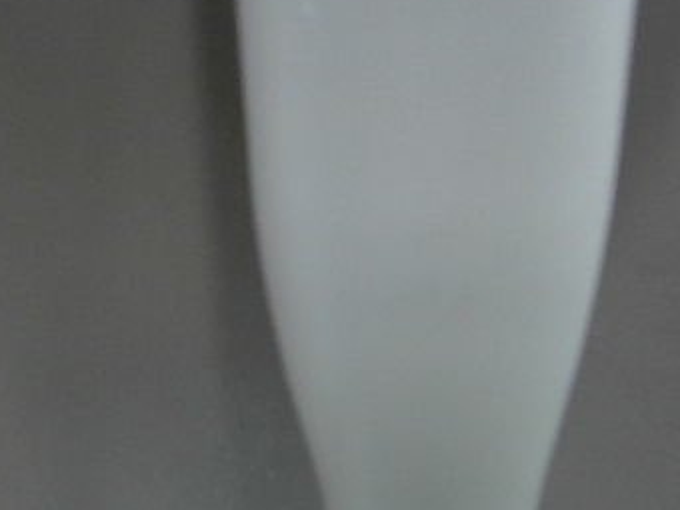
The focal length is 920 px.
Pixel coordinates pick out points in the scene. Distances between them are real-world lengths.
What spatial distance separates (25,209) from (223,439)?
0.068 metres

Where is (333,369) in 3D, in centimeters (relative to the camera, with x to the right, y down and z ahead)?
(-0.1, 2.0, 16.2)

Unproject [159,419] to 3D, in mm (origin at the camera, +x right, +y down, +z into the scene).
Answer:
(-41, 37, 210)

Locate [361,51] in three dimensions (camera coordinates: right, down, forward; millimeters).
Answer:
(3, -33, 147)

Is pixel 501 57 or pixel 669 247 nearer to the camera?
pixel 501 57

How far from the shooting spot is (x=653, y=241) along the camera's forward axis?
0.639 ft

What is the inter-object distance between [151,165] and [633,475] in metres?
0.130

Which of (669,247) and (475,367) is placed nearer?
(475,367)

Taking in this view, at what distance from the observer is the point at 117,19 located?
0.179m

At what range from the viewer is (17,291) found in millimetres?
198

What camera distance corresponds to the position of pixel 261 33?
0.153m

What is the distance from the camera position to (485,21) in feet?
0.481

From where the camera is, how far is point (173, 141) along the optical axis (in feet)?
0.614

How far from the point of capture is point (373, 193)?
15.3 cm

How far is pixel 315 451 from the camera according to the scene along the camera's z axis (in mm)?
169

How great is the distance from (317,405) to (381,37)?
65mm

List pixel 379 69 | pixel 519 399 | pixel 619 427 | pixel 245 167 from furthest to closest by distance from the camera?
pixel 619 427, pixel 245 167, pixel 519 399, pixel 379 69

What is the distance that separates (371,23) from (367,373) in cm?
5.9

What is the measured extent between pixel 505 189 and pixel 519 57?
0.022 metres

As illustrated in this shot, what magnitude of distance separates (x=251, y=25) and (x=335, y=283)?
0.150ft

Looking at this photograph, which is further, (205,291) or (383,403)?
(205,291)

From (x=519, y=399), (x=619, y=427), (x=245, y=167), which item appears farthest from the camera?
(x=619, y=427)

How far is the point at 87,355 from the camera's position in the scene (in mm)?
204
